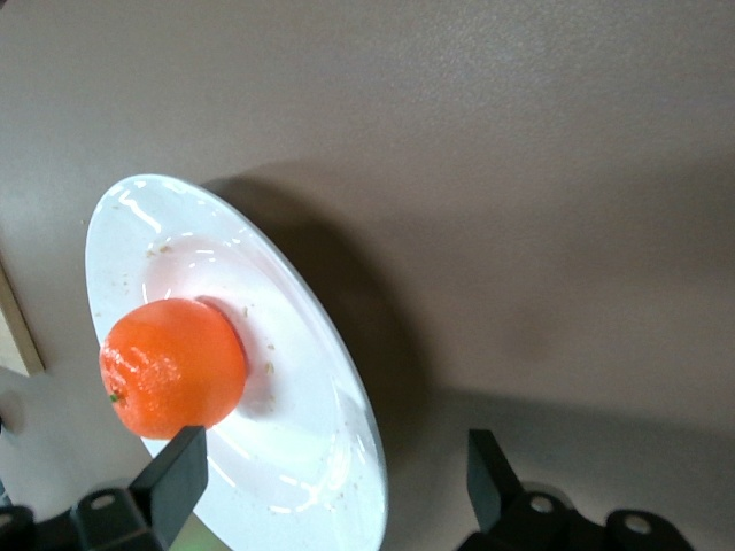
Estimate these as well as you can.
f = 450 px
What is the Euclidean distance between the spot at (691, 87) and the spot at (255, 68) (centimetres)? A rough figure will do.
~15 centimetres
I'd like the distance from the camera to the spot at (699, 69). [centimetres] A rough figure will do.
~10 centimetres
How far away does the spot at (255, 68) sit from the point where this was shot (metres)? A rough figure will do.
~0.18 metres
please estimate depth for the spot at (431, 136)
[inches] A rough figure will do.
~6 inches
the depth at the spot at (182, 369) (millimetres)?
~205 millimetres
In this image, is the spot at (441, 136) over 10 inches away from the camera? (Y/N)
N
